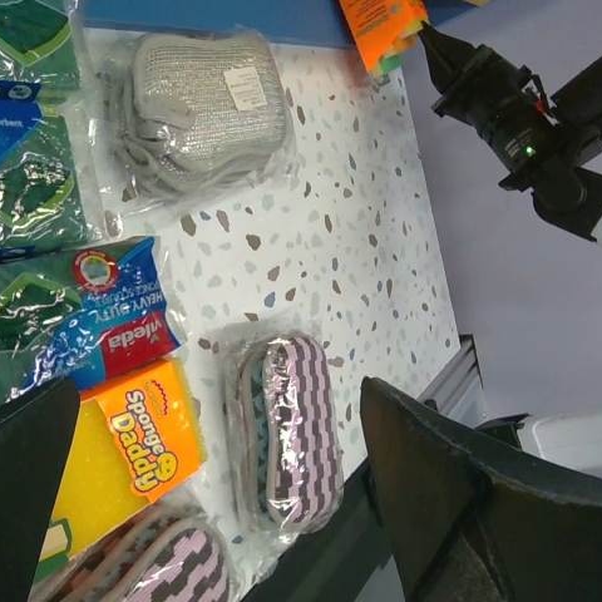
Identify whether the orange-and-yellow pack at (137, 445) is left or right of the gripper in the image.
left
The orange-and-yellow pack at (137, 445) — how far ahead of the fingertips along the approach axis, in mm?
40 millimetres
